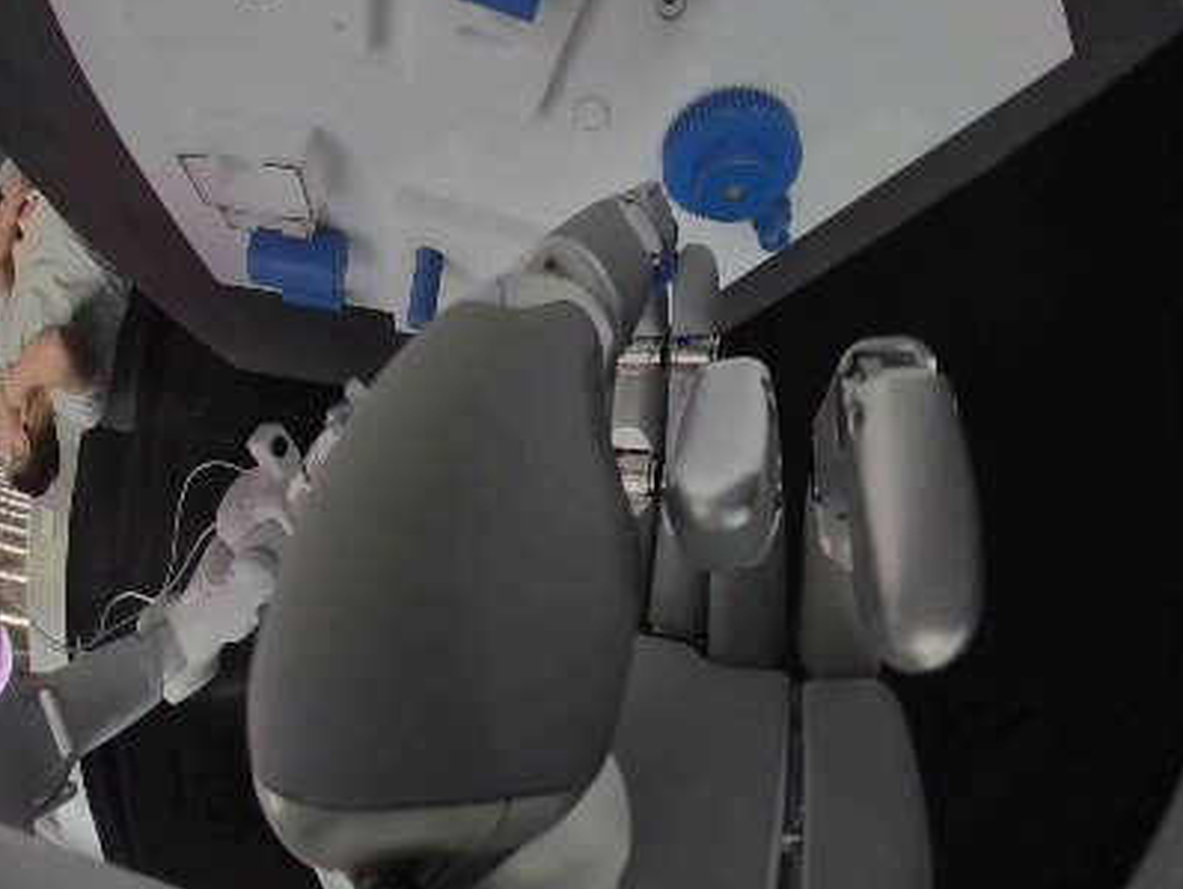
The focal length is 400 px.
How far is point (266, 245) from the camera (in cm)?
18.7
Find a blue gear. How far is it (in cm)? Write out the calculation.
Location: (729, 156)
Endpoints: (719, 221), (743, 86)
Apparent size = √((743 - 719)² + (221 - 86)²) = 137 px
Real size ≈ 4.8 cm
Depth = focal length · real size / apparent size = 400 · 4.8 / 137 = 14.0 cm
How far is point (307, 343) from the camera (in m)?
0.39
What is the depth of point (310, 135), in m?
0.14
